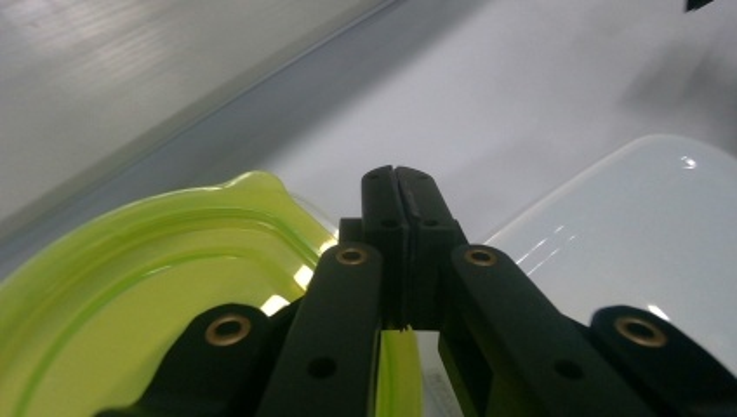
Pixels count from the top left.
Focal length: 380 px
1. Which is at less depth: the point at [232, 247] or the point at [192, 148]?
The point at [232, 247], I think.
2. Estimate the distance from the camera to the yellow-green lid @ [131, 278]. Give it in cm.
Approximately 13.8 cm.
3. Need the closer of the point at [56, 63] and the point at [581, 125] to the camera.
the point at [56, 63]
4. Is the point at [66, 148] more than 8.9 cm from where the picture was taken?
yes
